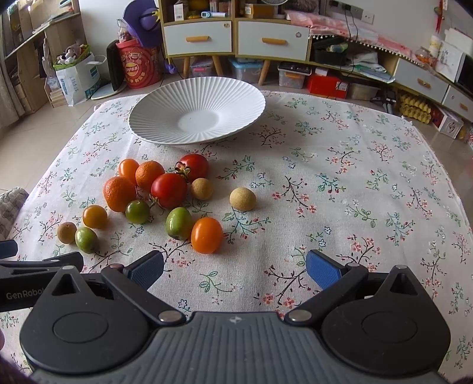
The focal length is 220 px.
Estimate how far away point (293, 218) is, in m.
0.23
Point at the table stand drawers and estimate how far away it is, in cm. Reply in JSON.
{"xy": [233, 37], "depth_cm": 88.4}
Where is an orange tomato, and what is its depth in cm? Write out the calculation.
Pixel: (206, 235)
Endpoints: (202, 253), (211, 217)
Span in the image = sqrt((211 - 202)**2 + (253 - 217)**2) = 37 px
True span ~ 3.4 cm
Distance = focal length * true span / span in the image = 220 * 3.4 / 37 = 20.2 cm
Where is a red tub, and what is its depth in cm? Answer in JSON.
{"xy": [139, 66], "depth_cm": 106.0}
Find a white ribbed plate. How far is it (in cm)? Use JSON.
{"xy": [236, 97], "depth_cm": 33.9}
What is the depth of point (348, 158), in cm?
28.8
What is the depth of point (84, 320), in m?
0.04
